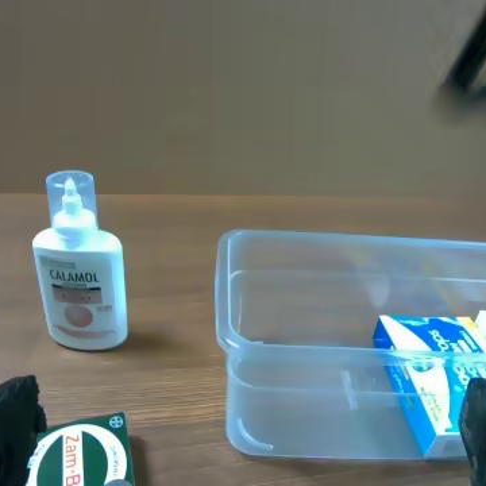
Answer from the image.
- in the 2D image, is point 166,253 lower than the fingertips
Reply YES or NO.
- NO
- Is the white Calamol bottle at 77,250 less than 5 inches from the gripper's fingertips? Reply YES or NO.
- NO
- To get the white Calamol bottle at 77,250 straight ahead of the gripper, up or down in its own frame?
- down
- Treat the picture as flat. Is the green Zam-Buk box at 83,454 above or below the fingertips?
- below
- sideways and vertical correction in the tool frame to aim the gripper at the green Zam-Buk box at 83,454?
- left 9.2 centimetres and down 13.5 centimetres
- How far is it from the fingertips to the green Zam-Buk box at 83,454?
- 18.7 centimetres
